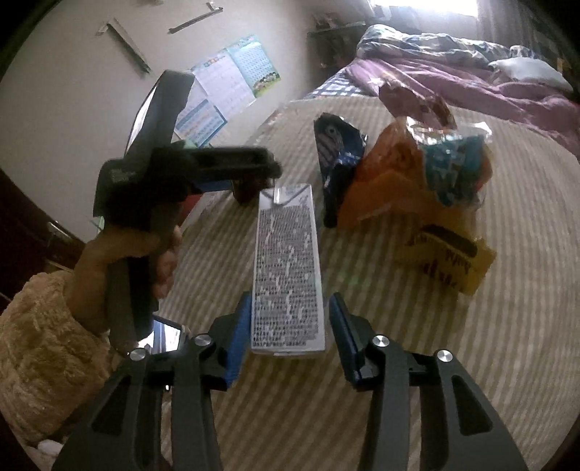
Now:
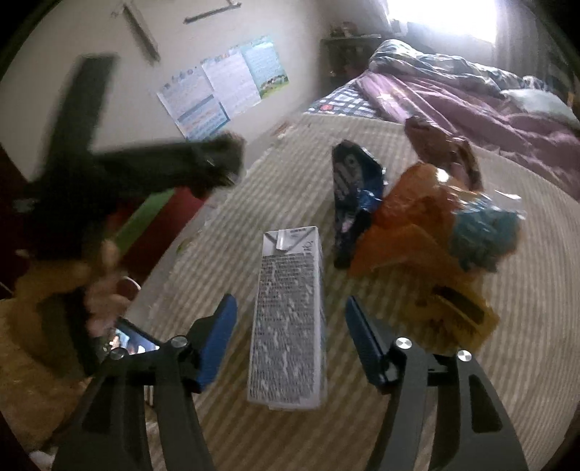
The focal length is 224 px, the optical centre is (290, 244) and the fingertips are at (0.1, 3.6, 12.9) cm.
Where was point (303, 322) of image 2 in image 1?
[304, 265]
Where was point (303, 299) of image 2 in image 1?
[302, 245]
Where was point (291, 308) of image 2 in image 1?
[291, 253]
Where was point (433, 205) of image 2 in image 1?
[405, 150]
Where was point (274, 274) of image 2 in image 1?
[273, 224]
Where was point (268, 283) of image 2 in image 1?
[267, 233]
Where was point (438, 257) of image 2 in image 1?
[419, 197]
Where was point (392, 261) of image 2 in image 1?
[376, 211]
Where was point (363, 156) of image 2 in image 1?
[341, 124]
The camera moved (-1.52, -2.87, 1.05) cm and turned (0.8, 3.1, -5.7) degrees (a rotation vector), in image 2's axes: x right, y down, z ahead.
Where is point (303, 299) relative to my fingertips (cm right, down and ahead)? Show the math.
Same point in image 1: (302, 245)
Lens distortion: small
Corrected for the turn = (302, 245) rotated by (-0.8, -3.1, 5.7) degrees = (290, 249)
Disparity in y = 249 - 299 = -50 px
Pixels from centre = 249 - 244 = 5 px
Depth = (focal length × move down - pixels from centre × move ahead) / disparity = (224 × (-2.87) - 5 × 1.05) / (-50) = (-642.88 - 5.25) / (-50) = -648.13 / (-50) = 13.0 cm
Right of the camera = (x - centre x) × depth / focal length = (303 - 290) × 13.0 / 224 = 0.8 cm
Down from the camera = (y - centre y) × depth / focal length = (299 - 244) × 13.0 / 224 = 3.2 cm
Offset = (right, down, depth) - fingertips = (0.8, 3.2, 13.0) - (0.1, 3.6, 12.9) = (0.7, -0.4, 0.1) cm
Between the fingers? yes
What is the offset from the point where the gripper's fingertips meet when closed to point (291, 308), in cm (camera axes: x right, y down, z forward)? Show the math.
Same point in image 1: (291, 253)
Lens distortion: small
Corrected for the turn = (291, 253) rotated by (-0.8, -3.1, 5.7) degrees = (278, 256)
Disparity in y = 256 - 308 = -52 px
Pixels from centre = 256 - 244 = 12 px
Depth = (focal length × move down - pixels from centre × move ahead) / disparity = (224 × (-2.87) - 12 × 1.05) / (-52) = (-642.88 - 12.6) / (-52) = -655.48 / (-52) = 12.6 cm
Right of the camera = (x - centre x) × depth / focal length = (291 - 290) × 12.6 / 224 = 0.1 cm
Down from the camera = (y - centre y) × depth / focal length = (308 - 244) × 12.6 / 224 = 3.6 cm
Offset = (right, down, depth) - fingertips = (0.1, 3.6, 12.6) - (0.1, 3.6, 12.9) = (0.0, 0.0, -0.3) cm
Between the fingers? yes
